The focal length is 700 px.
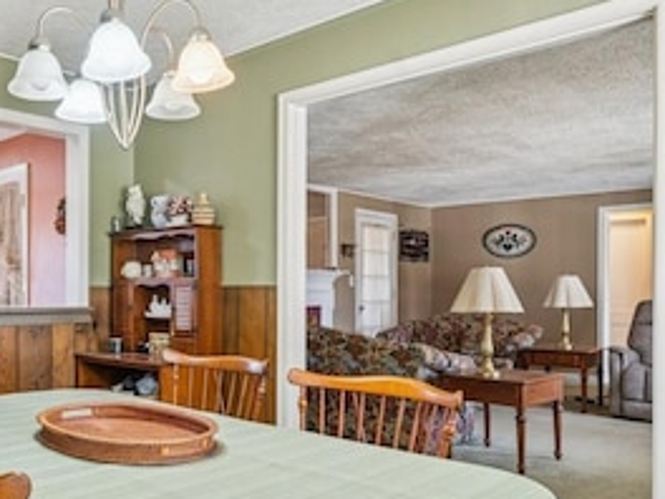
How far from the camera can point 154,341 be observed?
3681 millimetres

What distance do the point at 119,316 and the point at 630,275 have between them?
6836 mm

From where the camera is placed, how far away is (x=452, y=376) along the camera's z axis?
185 inches

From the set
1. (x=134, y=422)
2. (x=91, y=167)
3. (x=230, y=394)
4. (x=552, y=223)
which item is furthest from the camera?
(x=552, y=223)

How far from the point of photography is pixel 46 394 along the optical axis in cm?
240

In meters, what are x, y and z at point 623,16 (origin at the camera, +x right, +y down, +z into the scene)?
(0.93, -0.77, 2.84)

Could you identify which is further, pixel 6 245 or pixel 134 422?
pixel 6 245

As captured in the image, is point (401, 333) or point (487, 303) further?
point (401, 333)

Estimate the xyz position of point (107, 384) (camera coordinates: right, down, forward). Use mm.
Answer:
(-1325, 793, 3902)

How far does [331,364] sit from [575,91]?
2.30 meters

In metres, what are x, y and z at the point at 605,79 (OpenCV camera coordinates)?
(1.48, -0.95, 4.76)

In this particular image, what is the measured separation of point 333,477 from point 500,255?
8.33 metres

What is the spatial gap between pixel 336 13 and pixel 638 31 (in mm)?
1464

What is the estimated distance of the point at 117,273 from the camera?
13.0 ft

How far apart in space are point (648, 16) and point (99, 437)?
232 centimetres

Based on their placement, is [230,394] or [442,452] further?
[230,394]

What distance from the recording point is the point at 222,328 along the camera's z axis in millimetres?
3724

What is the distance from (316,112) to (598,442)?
126 inches

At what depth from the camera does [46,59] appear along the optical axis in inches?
75.2

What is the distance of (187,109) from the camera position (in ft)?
7.37

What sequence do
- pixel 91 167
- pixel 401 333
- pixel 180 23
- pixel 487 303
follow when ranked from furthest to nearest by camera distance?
1. pixel 401 333
2. pixel 487 303
3. pixel 91 167
4. pixel 180 23

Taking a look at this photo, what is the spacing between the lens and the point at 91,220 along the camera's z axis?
12.9 feet

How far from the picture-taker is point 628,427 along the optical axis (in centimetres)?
647
